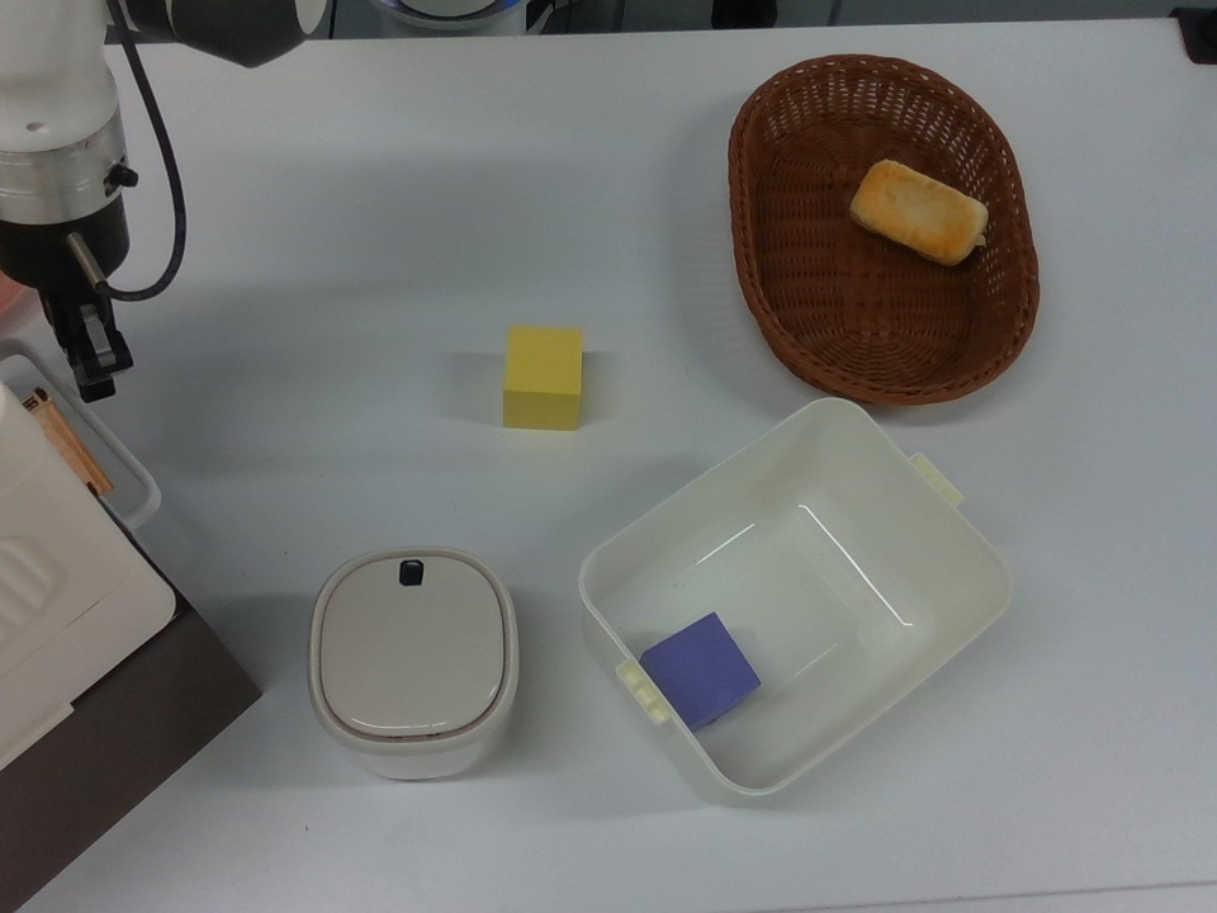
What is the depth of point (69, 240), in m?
0.61
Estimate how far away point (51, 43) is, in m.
0.51
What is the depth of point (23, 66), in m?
0.51
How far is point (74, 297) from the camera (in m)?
0.64
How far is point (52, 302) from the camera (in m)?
0.66
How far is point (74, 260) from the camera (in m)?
0.62
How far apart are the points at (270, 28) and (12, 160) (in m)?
0.14
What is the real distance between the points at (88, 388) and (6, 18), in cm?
29.1
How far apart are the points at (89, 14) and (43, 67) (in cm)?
3.3
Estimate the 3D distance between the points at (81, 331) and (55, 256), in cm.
5.6
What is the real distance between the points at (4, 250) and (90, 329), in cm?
6.4
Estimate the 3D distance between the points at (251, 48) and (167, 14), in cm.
4.3
